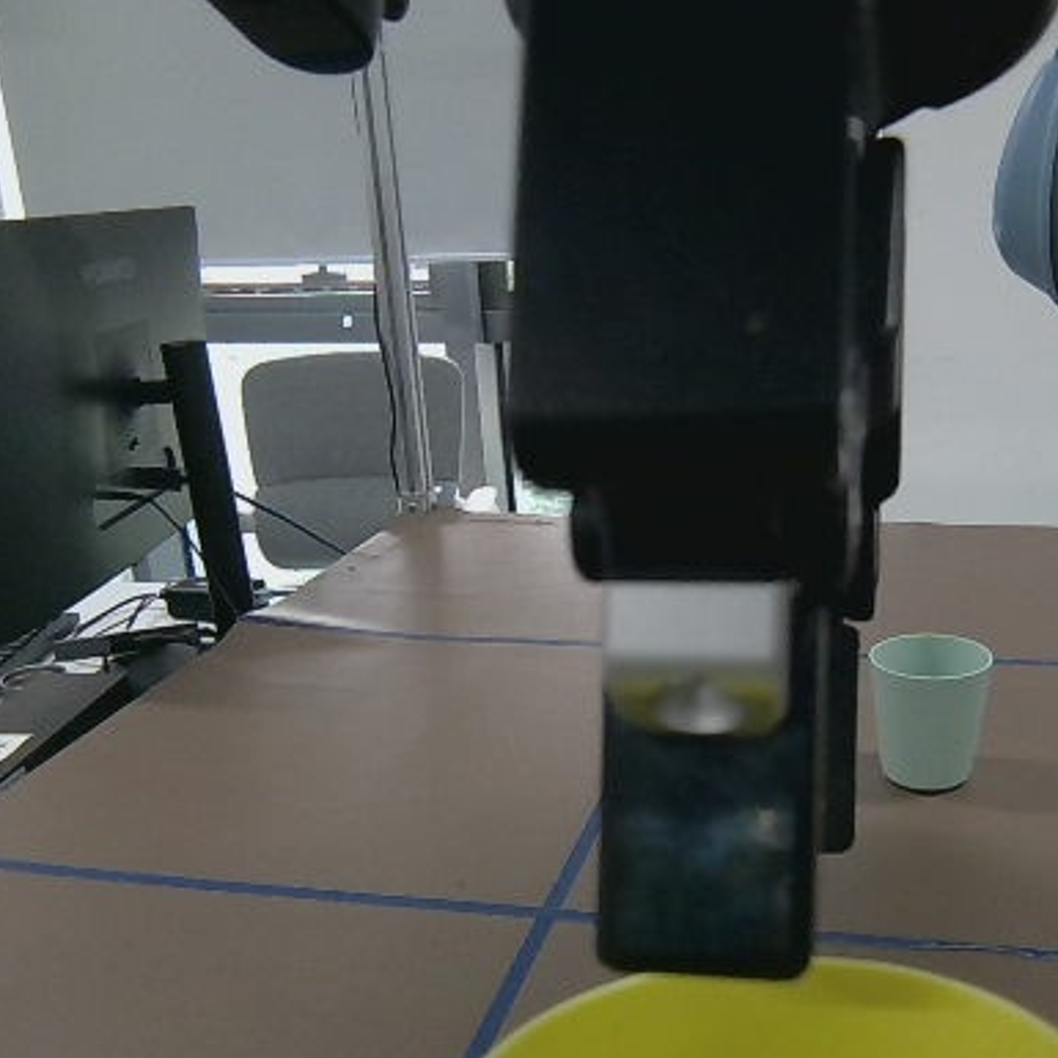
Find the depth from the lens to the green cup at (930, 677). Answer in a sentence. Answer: The z-distance from the camera to the green cup at (930, 677) is 30.6 in.
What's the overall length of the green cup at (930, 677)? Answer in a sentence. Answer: Based on the photo, the length of the green cup at (930, 677) is estimated at 4.1 in.
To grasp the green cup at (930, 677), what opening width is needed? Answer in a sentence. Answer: The real-world width of the green cup at (930, 677) is close to 2.6 in.
